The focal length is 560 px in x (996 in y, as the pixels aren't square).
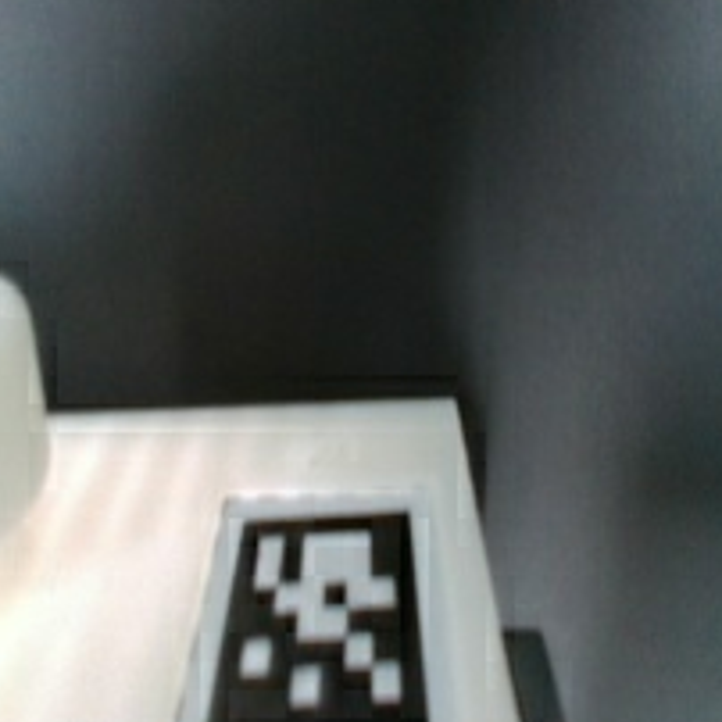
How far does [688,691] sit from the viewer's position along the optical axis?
9.6 centimetres

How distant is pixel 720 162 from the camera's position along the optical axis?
7.6cm

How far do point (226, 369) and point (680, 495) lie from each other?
0.071 metres

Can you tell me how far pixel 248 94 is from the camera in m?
0.076

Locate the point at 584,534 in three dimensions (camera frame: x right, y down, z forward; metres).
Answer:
(0.036, 0.016, 0.090)

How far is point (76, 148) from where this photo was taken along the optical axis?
0.259 ft

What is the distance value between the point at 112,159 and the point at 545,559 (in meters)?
0.073

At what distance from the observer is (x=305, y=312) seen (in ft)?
0.272

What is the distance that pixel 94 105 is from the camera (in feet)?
0.255

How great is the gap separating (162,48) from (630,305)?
2.67 inches

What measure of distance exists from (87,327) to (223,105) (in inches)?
1.12

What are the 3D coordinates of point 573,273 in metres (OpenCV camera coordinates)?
(0.030, -0.007, 0.080)

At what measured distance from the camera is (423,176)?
78 millimetres

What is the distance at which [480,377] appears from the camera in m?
0.084

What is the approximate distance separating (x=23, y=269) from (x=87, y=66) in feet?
0.067

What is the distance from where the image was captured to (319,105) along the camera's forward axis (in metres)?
0.076

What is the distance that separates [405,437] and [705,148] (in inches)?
1.84

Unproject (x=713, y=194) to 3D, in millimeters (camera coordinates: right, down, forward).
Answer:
(48, -13, 77)
